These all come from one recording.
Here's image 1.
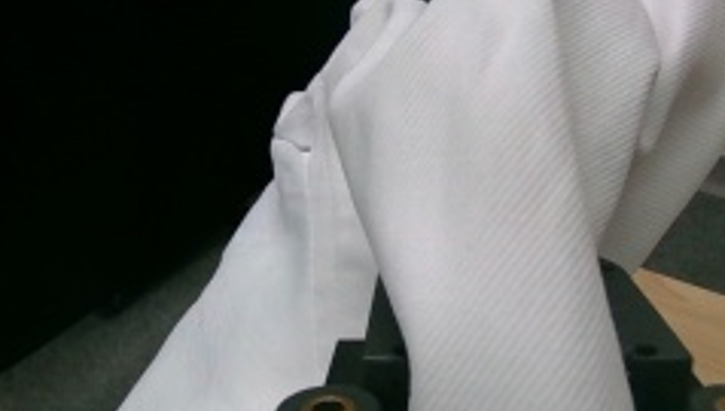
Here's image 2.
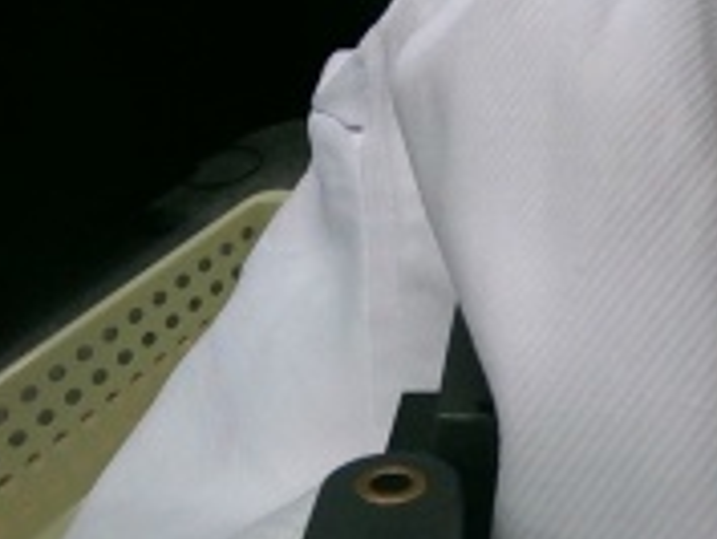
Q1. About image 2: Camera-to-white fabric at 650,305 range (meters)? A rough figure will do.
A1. 0.07 metres

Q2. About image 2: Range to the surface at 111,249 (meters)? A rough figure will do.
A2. 1.84 metres

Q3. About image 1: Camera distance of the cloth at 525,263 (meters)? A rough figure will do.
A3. 0.08 metres

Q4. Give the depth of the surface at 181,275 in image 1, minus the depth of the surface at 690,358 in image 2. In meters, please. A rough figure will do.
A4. 1.63 metres

